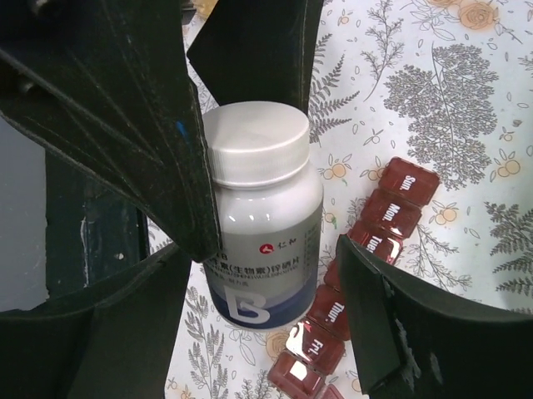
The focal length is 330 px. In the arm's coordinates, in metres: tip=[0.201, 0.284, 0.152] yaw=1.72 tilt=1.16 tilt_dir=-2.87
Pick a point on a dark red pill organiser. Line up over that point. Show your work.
Dark red pill organiser: at (391, 214)
Where the gripper would land: (263, 245)
Offset right in the image ≈ 0.068 m
Offset up in the image ≈ 0.036 m
Image right, in the arm's axes = (cos(yaw), sin(yaw)) = (cos(1.72), sin(1.72)) = (-0.149, 0.989)
Image up, in the arm's axes = (-sin(yaw), cos(yaw)) = (-0.989, -0.149)
Move = offset right × image right + offset up × image up = 0.068 × (-0.149, 0.989) + 0.036 × (-0.989, -0.149) = (-0.046, 0.062) m
Target = tip + move = (0.201, 0.284) + (-0.046, 0.062) = (0.155, 0.346) m
Length of the move = √((-0.046)² + 0.062²) = 0.077 m
Already lined up (within 0.02 m)? 0.077 ≥ 0.02, so no
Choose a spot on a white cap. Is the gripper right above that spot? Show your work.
White cap: at (258, 139)
Where the gripper would land: (263, 245)
Offset right in the image ≈ 0.016 m
Offset up in the image ≈ 0.023 m
Image right, in the arm's axes = (cos(yaw), sin(yaw)) = (cos(1.72), sin(1.72)) = (-0.149, 0.989)
Image up, in the arm's axes = (-sin(yaw), cos(yaw)) = (-0.989, -0.149)
Move = offset right × image right + offset up × image up = 0.016 × (-0.149, 0.989) + 0.023 × (-0.989, -0.149) = (-0.025, 0.012) m
Target = tip + move = (0.201, 0.284) + (-0.025, 0.012) = (0.176, 0.296) m
Length of the move = √((-0.025)² + 0.012²) = 0.028 m
Lined up (within 0.02 m)? 0.028 ≥ 0.02, so no
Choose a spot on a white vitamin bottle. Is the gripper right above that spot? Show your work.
White vitamin bottle: at (261, 278)
Where the gripper would land: (263, 245)
Offset right in the image ≈ 0.009 m
Offset up in the image ≈ -0.016 m
Image right, in the arm's axes = (cos(yaw), sin(yaw)) = (cos(1.72), sin(1.72)) = (-0.149, 0.989)
Image up, in the arm's axes = (-sin(yaw), cos(yaw)) = (-0.989, -0.149)
Move = offset right × image right + offset up × image up = 0.009 × (-0.149, 0.989) + (-0.016) × (-0.989, -0.149) = (0.014, 0.011) m
Target = tip + move = (0.201, 0.284) + (0.014, 0.011) = (0.215, 0.295) m
Length of the move = √(0.014² + 0.011²) = 0.018 m
Lined up (within 0.02 m)? 0.018 < 0.02, so yes
